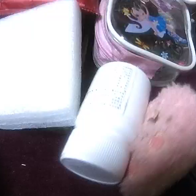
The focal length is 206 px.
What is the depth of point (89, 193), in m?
0.10
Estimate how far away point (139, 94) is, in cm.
10.1
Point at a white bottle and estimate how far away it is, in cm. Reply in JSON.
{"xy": [107, 125], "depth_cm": 9.0}
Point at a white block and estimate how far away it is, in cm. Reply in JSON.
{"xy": [31, 65], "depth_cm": 11.4}
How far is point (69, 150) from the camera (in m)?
0.09
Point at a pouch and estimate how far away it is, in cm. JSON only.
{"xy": [148, 25], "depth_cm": 12.8}
